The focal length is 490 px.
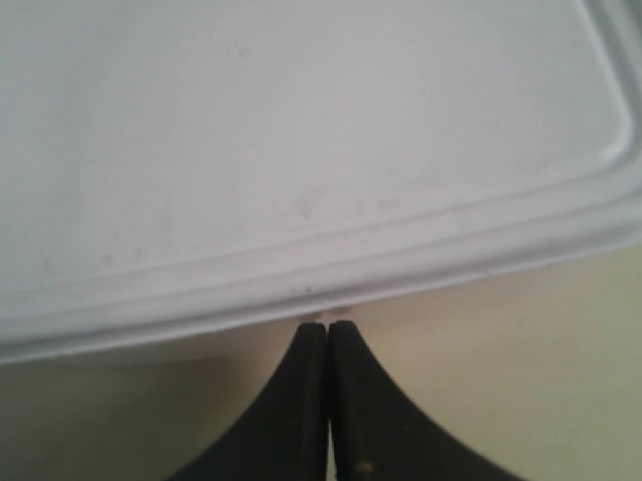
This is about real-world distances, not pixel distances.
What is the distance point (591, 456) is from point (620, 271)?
0.05 m

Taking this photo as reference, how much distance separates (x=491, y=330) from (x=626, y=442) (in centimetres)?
4.3

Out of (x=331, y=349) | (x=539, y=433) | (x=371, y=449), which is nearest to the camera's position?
(x=371, y=449)

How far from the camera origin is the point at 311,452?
6.7 centimetres

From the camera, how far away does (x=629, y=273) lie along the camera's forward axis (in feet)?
0.49

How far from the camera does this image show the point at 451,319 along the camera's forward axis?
0.503ft

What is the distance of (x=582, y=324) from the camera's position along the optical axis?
5.74 inches

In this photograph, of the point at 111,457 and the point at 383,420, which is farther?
the point at 111,457

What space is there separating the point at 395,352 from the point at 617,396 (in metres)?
0.06

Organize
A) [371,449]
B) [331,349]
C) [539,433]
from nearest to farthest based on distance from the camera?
1. [371,449]
2. [331,349]
3. [539,433]

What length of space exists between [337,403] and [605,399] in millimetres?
88

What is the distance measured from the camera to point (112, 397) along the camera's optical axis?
0.524 feet

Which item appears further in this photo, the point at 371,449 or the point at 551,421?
the point at 551,421

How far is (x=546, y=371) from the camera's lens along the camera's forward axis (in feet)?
0.47

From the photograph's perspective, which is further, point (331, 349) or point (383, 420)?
point (331, 349)

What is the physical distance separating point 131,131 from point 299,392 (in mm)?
115

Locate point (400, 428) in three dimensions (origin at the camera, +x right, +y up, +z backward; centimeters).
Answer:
(1.2, -3.0, -7.3)

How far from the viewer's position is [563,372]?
0.14 m

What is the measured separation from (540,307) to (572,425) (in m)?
0.03

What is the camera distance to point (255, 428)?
7.4cm

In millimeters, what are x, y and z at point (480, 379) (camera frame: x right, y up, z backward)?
(47, -46, -145)

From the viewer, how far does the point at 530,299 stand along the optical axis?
0.497 ft

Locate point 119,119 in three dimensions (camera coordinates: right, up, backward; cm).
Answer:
(-6.7, 3.4, -16.7)
